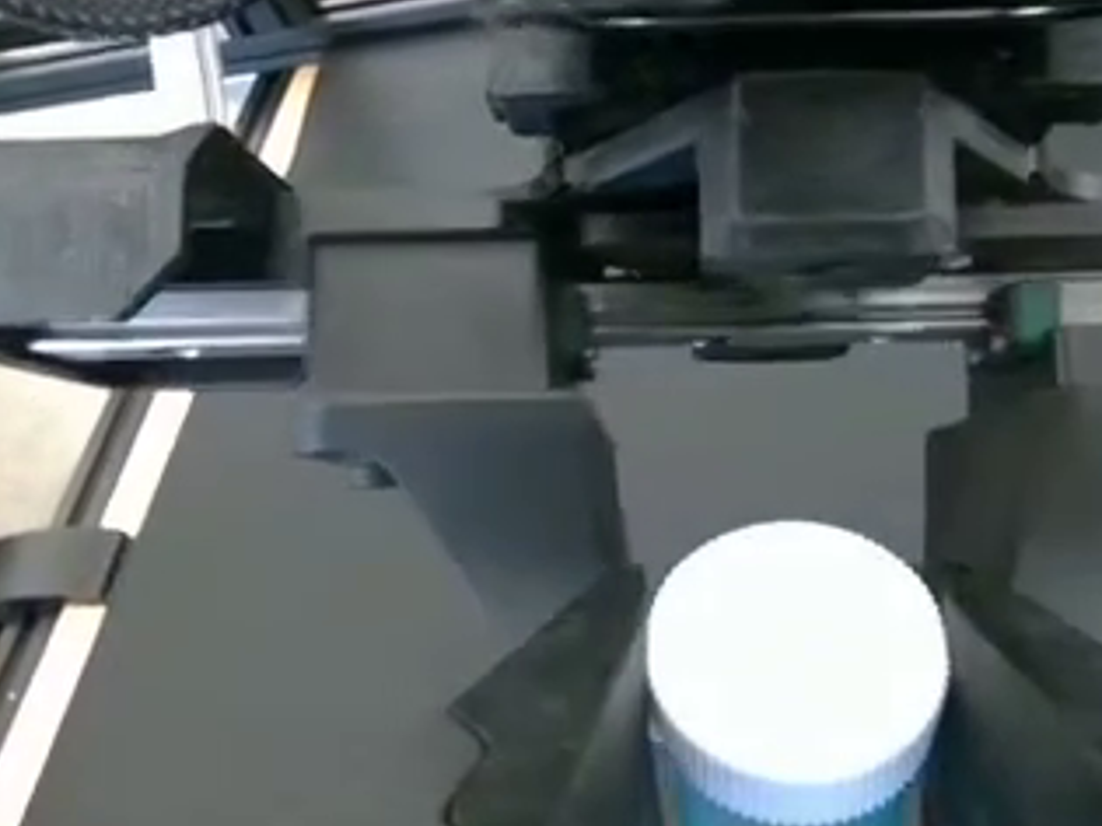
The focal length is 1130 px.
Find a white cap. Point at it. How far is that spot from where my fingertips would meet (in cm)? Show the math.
Where the fingertips would meet: pixel (779, 609), depth: about 10.9 cm
White cap: pixel (799, 673), depth: about 9.9 cm
Forward = object depth - fingertip depth = 9.9 - 10.9 = -1.0 cm
Right of the fingertips: about 0.1 cm
Down from the fingertips: about 0.4 cm
Distance = sqrt(forward^2 + right^2 + down^2) = sqrt((-1.0)^2 + 0.1^2 + 0.4^2) = 1.1 cm
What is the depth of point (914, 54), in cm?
10.5
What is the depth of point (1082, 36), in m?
0.104
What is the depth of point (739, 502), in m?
0.325
